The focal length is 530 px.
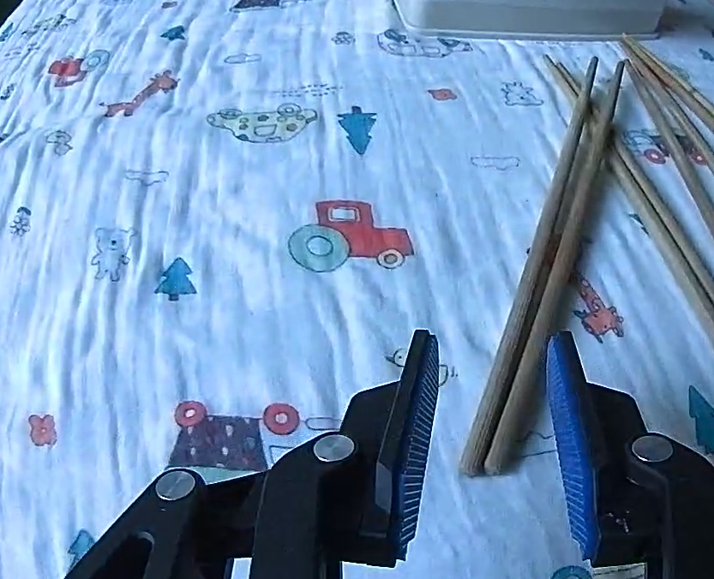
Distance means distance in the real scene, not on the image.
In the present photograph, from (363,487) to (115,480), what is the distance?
0.111m

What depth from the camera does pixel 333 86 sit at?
257mm

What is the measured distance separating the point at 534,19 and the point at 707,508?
31.2cm

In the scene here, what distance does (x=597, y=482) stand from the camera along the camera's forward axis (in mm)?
71

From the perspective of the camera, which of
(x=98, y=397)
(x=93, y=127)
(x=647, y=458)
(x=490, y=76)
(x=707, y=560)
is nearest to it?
(x=707, y=560)

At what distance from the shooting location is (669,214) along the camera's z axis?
202 millimetres

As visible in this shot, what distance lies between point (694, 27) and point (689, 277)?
0.291 m

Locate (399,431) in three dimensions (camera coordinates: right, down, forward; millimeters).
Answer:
(6, 24, 88)

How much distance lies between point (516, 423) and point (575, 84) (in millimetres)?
203

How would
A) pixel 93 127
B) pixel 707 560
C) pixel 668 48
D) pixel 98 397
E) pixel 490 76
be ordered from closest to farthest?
1. pixel 707 560
2. pixel 98 397
3. pixel 93 127
4. pixel 490 76
5. pixel 668 48

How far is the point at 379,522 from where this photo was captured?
74 millimetres

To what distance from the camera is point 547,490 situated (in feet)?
0.487

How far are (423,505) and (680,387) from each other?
0.102 meters

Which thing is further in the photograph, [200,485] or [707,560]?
[200,485]

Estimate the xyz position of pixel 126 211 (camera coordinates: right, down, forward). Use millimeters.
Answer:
(-100, -29, 210)

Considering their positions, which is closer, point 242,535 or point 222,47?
point 242,535

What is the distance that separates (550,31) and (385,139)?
157 millimetres

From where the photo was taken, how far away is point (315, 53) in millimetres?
277

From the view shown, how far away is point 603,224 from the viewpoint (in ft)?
0.678

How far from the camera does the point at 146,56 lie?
0.279 metres

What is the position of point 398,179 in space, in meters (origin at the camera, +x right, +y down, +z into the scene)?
(0.017, -0.046, 0.220)

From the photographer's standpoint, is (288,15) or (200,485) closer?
(200,485)

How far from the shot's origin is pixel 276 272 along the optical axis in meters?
0.194
